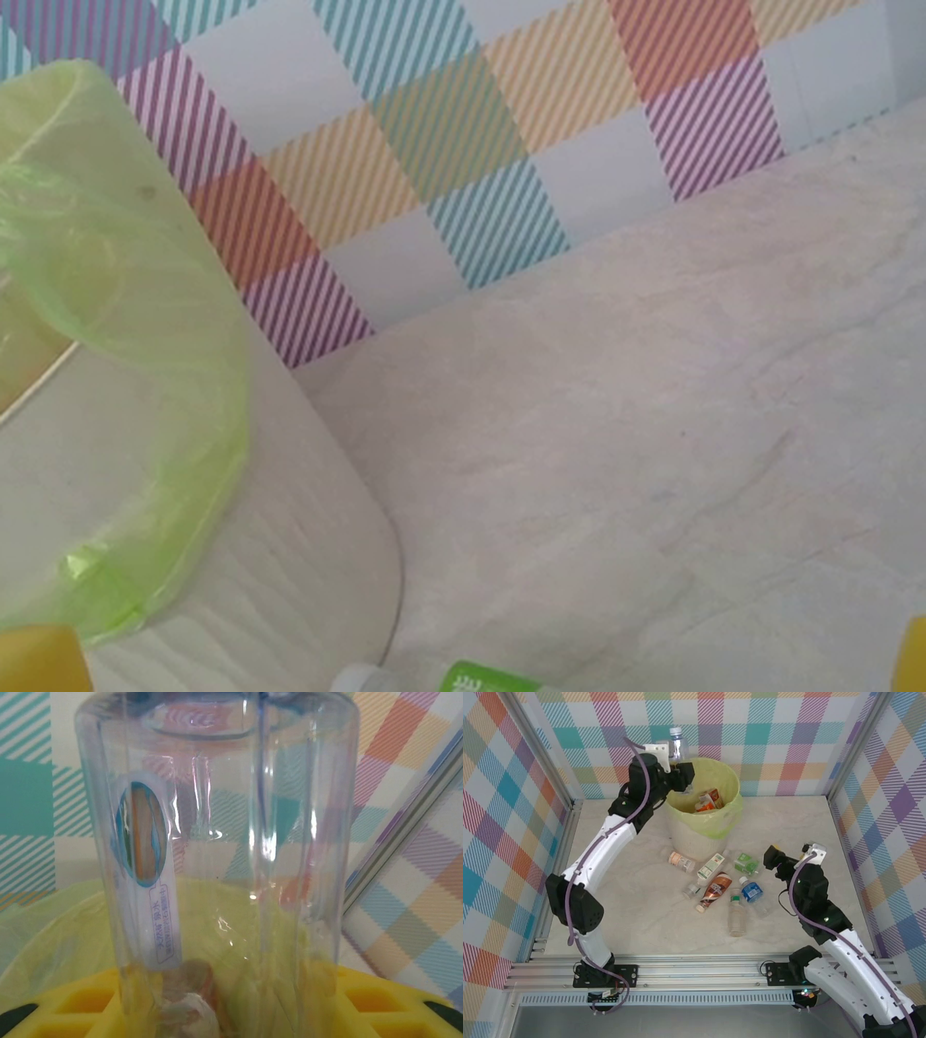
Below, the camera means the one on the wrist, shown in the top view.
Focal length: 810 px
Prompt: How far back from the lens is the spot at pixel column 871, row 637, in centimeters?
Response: I'd say 33.0 centimeters.

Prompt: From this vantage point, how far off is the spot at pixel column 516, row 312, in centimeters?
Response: I'd estimate 59.7 centimeters.

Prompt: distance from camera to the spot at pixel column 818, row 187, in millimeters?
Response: The camera is 552 millimeters from the spot at pixel column 818, row 187.

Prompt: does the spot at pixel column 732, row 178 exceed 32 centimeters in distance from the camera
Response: Yep

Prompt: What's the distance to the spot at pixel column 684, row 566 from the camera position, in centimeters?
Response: Close to 39.1 centimeters.

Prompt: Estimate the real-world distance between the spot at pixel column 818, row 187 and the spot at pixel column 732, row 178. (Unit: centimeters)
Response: Just about 7.6 centimeters.

